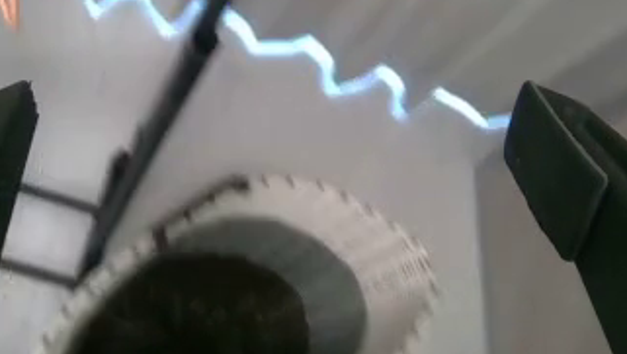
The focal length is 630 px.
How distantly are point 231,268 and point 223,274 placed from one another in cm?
2.2

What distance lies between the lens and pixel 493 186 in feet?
5.277

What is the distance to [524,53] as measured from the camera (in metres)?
1.485

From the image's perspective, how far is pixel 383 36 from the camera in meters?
1.466

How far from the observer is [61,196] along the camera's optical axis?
115.8 cm

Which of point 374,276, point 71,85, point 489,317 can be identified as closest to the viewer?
point 374,276

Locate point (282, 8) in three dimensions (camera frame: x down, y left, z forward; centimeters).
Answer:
(-38.0, 7.0, 140.6)

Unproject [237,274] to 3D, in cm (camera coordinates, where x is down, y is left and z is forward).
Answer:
(17.1, 13.6, 113.3)

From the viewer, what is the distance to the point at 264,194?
2.818ft

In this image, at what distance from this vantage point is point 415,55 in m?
1.523

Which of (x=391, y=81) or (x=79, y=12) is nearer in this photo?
(x=79, y=12)

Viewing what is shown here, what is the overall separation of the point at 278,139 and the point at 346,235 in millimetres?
523

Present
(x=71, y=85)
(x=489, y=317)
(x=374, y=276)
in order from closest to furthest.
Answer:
(x=374, y=276)
(x=71, y=85)
(x=489, y=317)

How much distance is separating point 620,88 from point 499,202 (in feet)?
1.187

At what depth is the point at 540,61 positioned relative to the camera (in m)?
1.514

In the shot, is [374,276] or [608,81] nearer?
[374,276]

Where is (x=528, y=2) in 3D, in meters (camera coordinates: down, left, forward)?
(-0.357, -0.436, 1.329)

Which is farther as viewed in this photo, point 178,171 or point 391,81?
point 391,81

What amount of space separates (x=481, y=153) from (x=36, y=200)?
1.089 m

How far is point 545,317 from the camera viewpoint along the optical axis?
53.70 inches

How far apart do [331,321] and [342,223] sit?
219 mm

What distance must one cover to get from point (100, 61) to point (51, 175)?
0.279 metres

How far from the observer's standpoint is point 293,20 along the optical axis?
4.725 feet
